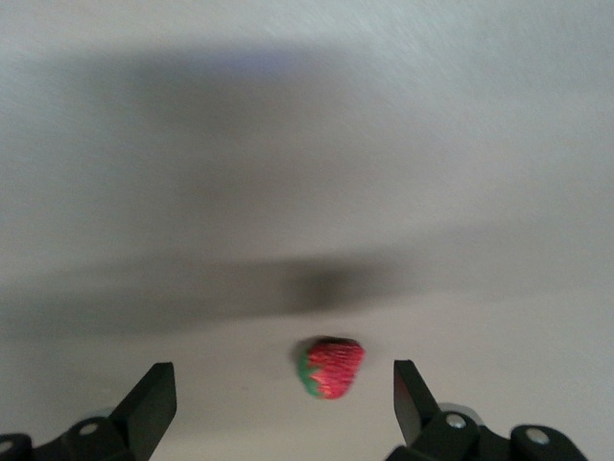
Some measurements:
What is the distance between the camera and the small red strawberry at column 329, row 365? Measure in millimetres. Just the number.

204

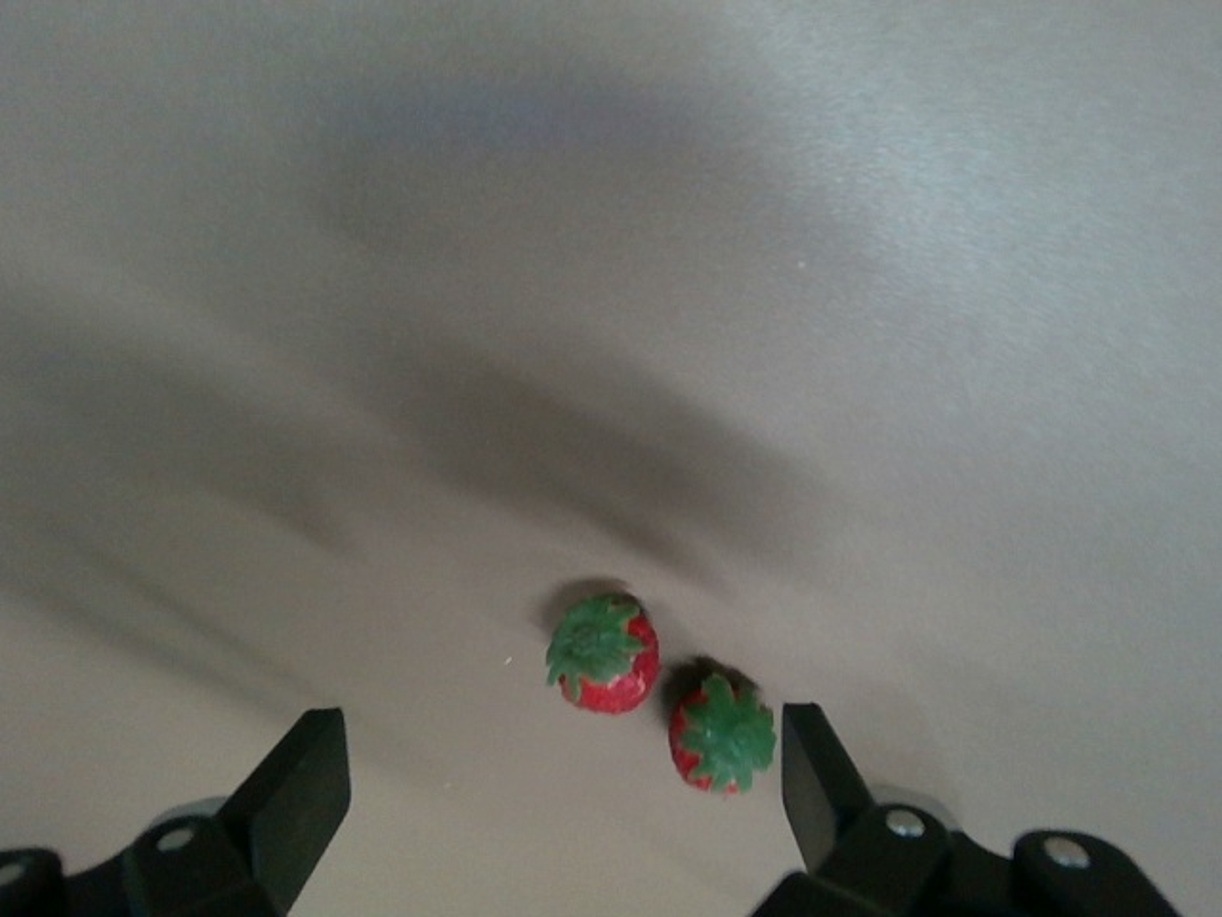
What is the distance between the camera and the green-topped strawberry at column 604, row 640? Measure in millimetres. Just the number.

204

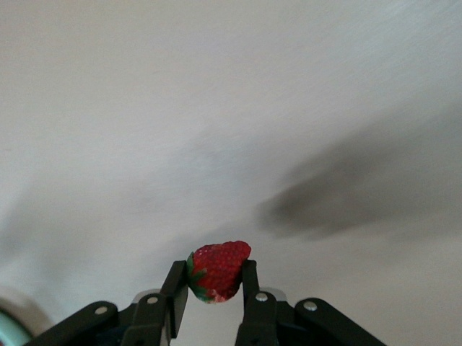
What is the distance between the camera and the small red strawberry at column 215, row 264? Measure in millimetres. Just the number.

148

